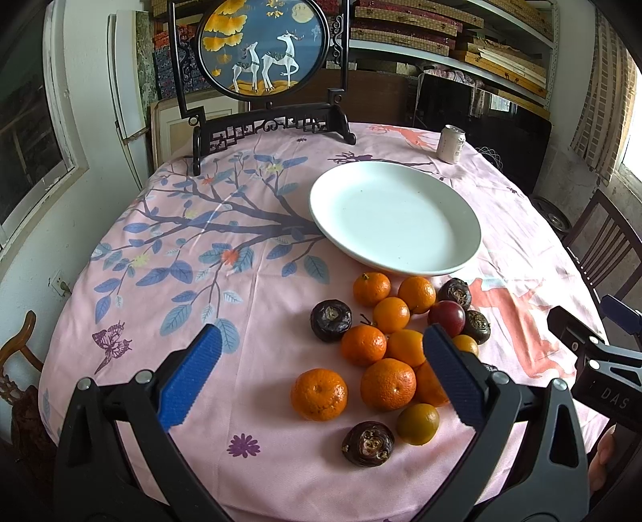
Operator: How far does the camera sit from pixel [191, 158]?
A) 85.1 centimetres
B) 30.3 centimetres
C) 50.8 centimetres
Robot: C) 50.8 centimetres
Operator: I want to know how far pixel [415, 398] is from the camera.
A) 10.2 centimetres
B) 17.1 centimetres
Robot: B) 17.1 centimetres
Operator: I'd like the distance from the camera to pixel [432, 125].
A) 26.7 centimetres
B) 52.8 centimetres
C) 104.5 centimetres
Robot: C) 104.5 centimetres
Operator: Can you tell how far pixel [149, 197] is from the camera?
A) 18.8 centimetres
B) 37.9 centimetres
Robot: B) 37.9 centimetres
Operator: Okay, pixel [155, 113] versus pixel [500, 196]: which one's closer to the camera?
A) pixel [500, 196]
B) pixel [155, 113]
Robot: A) pixel [500, 196]
